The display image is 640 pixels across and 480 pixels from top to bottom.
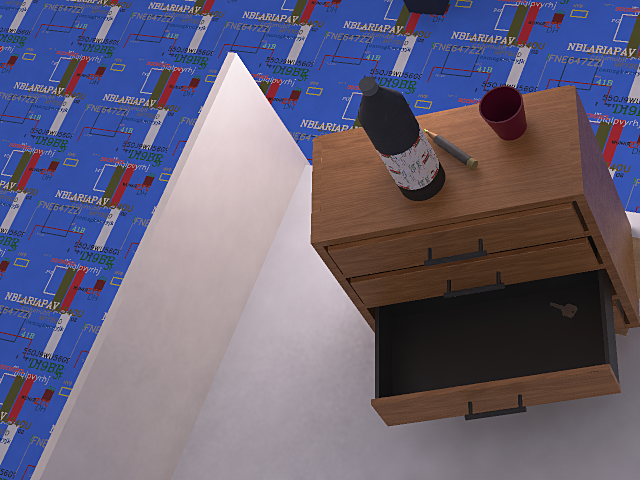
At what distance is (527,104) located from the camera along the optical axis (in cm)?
302.9

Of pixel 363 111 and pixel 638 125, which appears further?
pixel 638 125

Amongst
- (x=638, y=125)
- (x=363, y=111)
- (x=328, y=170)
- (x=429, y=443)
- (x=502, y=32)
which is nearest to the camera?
(x=363, y=111)

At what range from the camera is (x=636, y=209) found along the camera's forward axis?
4.27 m

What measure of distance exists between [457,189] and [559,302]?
1.255ft

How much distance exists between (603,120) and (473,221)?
5.199ft

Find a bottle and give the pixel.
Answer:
(399, 141)

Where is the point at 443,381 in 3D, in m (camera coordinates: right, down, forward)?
(0.242, 0.277, 3.221)

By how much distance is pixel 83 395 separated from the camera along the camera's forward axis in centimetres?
318.5

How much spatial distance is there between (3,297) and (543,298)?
7.060 feet

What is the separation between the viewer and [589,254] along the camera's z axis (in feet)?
9.97

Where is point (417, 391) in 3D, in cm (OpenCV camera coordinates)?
(19.1, 29.7, 323.1)

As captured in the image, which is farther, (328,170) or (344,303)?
(344,303)

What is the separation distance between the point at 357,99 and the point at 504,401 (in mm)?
1836

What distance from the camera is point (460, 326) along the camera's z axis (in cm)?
327.1

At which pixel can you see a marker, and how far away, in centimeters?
(453, 150), 301.4 centimeters

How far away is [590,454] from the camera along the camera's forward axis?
319.3 cm

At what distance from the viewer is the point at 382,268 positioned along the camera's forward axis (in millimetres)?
3094

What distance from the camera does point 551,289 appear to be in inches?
127.22
